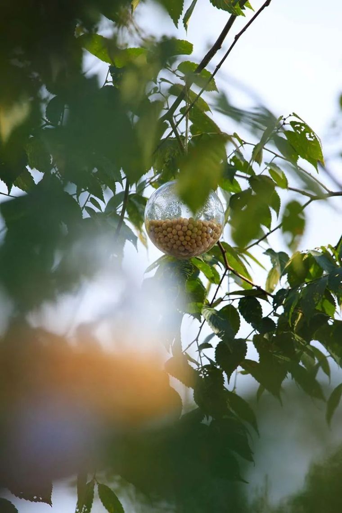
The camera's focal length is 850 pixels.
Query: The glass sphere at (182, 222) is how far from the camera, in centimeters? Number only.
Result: 109.0
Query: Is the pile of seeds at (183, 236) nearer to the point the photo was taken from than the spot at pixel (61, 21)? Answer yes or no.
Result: No.
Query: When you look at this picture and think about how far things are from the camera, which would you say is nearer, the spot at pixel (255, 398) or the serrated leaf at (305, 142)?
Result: serrated leaf at (305, 142)
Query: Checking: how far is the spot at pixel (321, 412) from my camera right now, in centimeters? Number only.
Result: 159.1
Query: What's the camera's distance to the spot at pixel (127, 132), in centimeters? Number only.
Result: 56.3
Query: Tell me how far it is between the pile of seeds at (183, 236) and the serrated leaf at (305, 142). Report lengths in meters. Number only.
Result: 0.212
